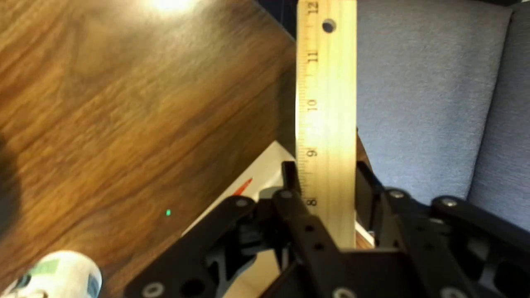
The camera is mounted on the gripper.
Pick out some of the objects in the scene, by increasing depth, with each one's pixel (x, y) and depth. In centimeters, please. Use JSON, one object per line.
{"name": "white cylindrical container", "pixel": [60, 274], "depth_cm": 24.9}
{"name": "white cardboard box", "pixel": [265, 172], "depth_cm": 25.3}
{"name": "gray cushioned chair", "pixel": [444, 85], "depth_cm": 99.4}

